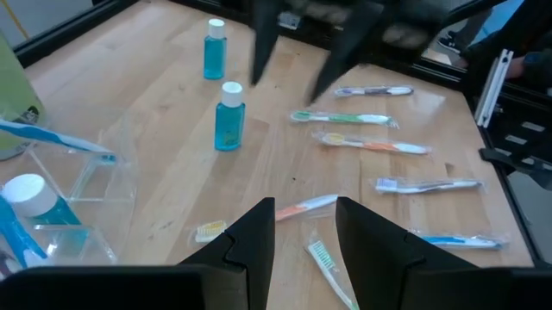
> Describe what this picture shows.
Several wrapped toothbrushes and small blue bottles with white caps are on a light wooden table, with a clear container holding similar items at the left and dark gripper fingers in view.
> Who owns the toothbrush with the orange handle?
Can't tell from the photo
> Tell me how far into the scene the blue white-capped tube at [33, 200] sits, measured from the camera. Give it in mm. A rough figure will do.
180mm
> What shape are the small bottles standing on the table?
Roughly cylindrical
